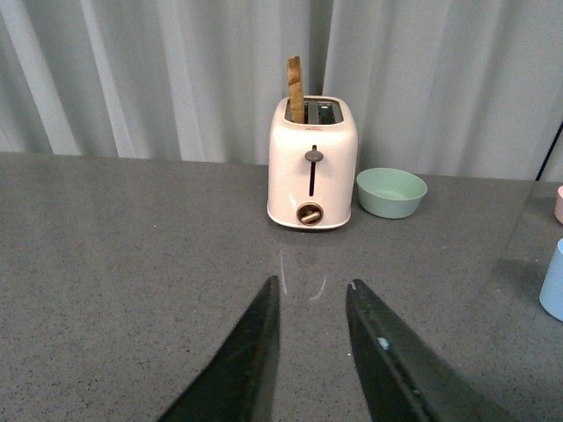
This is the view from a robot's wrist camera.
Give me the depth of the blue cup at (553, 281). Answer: 0.406 metres
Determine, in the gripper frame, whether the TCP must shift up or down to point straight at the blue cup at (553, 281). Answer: down
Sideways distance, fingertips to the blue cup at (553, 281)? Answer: right by 0.310 metres
